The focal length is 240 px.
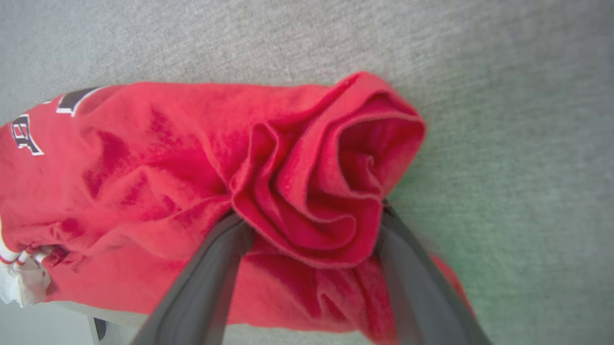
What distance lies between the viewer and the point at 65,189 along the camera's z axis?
121mm

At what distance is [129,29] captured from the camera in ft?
0.37

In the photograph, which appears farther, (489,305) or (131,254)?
(131,254)

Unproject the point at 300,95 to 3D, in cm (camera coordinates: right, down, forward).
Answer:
(-0.2, -2.6, 8.1)

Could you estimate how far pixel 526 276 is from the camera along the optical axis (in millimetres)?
79

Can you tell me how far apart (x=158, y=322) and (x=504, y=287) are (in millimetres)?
111

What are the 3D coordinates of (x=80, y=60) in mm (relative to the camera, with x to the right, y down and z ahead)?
(-133, -65, 132)

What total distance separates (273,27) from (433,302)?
0.10 meters

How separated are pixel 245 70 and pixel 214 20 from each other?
0.081 ft

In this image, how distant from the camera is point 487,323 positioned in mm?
88

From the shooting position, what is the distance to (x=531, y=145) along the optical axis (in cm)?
6.9

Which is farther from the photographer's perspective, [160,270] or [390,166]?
[160,270]

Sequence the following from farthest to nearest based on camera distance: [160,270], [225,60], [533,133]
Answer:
[160,270] > [225,60] > [533,133]

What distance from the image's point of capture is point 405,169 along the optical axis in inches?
3.15

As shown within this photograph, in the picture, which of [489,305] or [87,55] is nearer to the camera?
[489,305]

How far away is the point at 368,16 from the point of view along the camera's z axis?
76 mm

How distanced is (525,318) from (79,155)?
0.679 ft

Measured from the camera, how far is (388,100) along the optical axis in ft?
0.23

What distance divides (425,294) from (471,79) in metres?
0.06

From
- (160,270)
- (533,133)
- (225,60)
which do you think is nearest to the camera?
(533,133)

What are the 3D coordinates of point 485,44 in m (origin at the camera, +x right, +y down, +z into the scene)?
(0.053, -0.038, 0.067)

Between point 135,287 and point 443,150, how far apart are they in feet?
0.53

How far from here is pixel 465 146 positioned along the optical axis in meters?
0.07
